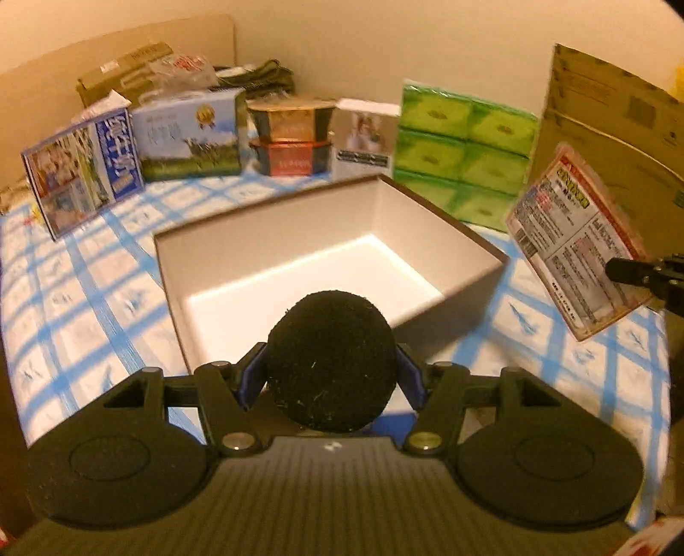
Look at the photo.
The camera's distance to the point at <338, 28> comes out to 41.5 inches.
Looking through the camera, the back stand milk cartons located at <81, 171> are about 20.4 inches away.
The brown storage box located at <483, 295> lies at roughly 13.2 inches from the camera.
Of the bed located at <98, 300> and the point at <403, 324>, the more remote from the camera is the bed located at <98, 300>.
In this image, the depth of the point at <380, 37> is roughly 38.8 inches.
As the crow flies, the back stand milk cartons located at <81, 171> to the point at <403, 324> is 28.4 inches.
